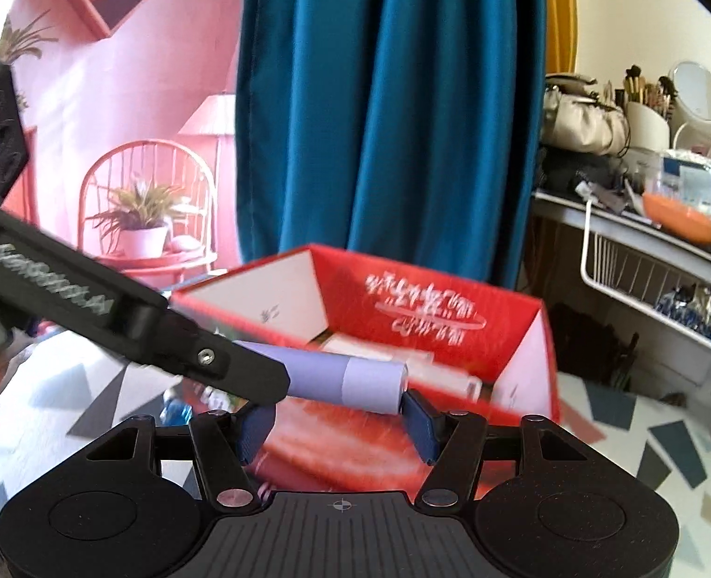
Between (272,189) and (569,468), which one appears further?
(272,189)

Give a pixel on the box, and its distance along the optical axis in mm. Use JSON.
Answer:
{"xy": [448, 314], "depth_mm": 393}

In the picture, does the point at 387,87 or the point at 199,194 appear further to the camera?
the point at 199,194

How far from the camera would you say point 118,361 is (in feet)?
1.186

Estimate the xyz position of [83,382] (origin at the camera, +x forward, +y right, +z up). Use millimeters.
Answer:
(308, -321, -105)

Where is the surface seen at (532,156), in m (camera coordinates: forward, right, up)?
(0.431, 0.254, 0.194)

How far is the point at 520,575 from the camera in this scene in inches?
1.27

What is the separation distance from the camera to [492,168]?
1.466 ft

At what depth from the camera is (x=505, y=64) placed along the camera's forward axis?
387 millimetres

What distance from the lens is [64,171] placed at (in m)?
0.643

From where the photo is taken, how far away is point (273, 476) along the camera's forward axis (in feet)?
0.767

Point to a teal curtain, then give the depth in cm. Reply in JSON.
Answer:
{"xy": [382, 152], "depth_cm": 48.2}

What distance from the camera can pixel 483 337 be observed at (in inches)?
14.92

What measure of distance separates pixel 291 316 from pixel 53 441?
308mm

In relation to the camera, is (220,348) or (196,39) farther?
(196,39)

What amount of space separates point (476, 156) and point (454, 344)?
0.276 m

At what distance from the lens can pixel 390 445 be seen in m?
0.201

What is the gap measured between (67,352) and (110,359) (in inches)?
3.27

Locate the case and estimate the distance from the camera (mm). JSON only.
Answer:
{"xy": [354, 381], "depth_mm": 132}

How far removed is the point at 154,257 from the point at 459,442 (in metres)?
1.002
